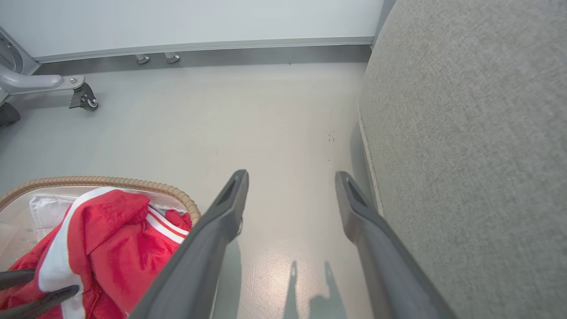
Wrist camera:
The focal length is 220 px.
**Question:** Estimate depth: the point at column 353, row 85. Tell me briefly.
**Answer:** 21.0 inches.

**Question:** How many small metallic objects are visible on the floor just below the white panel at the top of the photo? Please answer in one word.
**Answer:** Two

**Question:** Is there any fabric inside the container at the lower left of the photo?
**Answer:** Yes, there is fabric inside the container.

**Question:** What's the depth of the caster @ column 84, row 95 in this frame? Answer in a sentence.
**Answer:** I'd estimate 20.0 inches.

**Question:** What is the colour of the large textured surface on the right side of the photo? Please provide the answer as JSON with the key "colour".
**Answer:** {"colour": "grey"}

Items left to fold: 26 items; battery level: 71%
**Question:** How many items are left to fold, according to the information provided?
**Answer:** There are 26 items left to fold.

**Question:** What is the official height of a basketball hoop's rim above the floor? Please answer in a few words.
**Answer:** Ten feet (about 3.05 metres)

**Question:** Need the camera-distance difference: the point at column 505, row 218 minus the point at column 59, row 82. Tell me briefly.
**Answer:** -15.3 inches.

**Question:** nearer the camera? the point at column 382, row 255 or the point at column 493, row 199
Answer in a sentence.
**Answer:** The point at column 382, row 255 sits closer.

